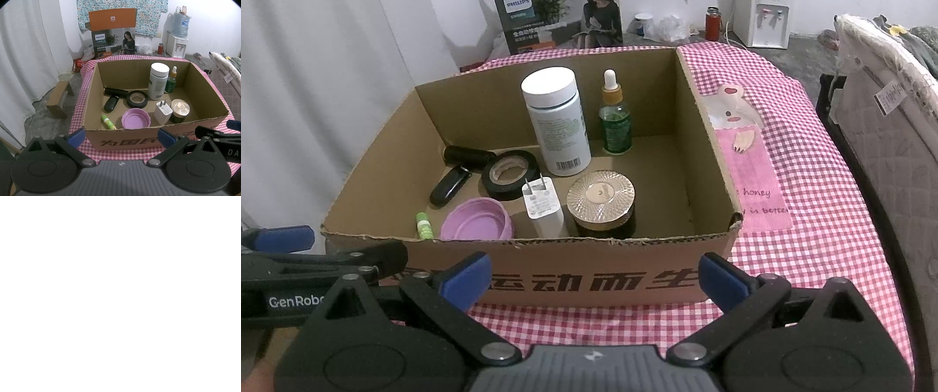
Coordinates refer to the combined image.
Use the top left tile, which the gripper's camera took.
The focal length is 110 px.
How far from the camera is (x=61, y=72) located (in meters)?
1.375

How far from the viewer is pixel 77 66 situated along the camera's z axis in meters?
1.271

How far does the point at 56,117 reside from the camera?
0.881m

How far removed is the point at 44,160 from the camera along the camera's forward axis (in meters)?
0.052

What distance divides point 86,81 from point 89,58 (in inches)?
40.29

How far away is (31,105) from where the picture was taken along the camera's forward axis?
88.1cm

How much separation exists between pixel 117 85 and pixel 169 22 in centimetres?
178.2

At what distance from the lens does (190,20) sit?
1252 mm

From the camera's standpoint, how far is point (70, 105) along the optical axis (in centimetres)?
99.2

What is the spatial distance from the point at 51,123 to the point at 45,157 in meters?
1.003

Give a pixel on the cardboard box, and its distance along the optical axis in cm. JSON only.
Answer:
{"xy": [135, 141], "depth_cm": 20.5}

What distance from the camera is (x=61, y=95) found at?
82.8cm

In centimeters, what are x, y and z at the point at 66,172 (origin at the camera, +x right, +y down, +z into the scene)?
(-3.0, 3.8, 4.7)

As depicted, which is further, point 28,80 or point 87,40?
point 87,40

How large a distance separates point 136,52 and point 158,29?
577mm

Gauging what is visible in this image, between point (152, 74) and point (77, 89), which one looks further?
point (77, 89)

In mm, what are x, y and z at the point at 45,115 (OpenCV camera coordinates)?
(-755, 118, 919)
